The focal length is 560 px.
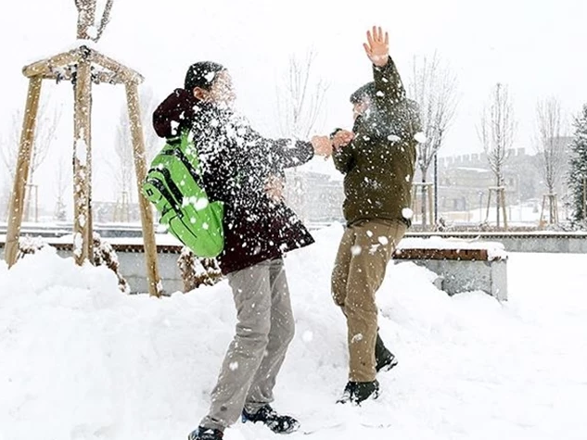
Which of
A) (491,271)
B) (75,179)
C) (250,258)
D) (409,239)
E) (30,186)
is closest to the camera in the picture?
(250,258)

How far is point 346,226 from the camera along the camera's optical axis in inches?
138

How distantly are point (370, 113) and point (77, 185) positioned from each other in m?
2.24

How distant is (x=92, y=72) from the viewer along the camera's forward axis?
4.30 m

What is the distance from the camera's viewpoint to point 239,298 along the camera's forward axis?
2.57 m

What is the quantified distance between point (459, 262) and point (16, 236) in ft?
13.2

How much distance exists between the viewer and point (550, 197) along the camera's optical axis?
21.5 metres

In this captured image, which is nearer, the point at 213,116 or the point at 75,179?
the point at 213,116

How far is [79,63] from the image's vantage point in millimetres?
4005

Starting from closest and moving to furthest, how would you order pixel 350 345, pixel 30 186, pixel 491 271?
pixel 350 345, pixel 491 271, pixel 30 186

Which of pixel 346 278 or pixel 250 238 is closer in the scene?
pixel 250 238

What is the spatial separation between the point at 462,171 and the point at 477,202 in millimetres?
4072

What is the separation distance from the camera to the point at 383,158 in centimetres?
325

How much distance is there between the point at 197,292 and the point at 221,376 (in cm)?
177

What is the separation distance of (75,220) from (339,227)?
120 inches

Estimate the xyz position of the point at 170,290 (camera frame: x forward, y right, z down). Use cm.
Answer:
(691, -153, 87)

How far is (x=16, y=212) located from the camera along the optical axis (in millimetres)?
4230

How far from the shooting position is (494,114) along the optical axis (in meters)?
23.9

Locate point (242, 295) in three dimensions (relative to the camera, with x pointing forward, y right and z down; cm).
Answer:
(255, -23, 34)

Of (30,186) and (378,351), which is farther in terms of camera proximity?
(30,186)

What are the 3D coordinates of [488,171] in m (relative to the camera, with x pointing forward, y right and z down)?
(64.75, 22.78, -5.64)

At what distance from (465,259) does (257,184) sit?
3.48 m

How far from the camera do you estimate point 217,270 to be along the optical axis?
19.1 ft
